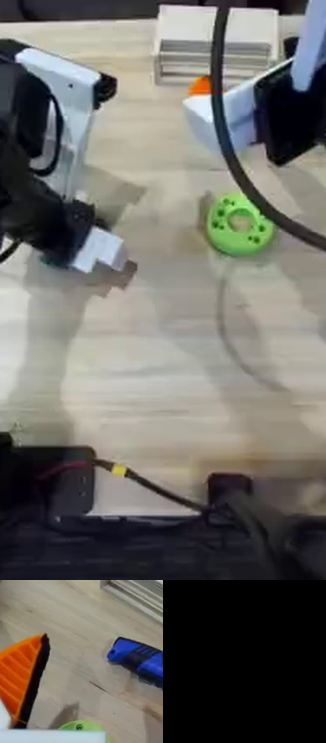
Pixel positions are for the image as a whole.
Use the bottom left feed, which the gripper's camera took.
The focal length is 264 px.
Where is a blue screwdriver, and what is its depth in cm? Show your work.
Location: (141, 659)
Endpoints: (137, 674), (150, 646)
Size in the image = √((150 - 137)² + (674 - 646)²) = 31 px
Actual size ≈ 4.7 cm
Distance from the camera = focal length × actual size / size in the image = 264 × 4.7 / 31 = 40.0 cm
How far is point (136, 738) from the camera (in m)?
0.362
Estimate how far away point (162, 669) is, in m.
0.375
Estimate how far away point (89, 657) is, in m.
0.416
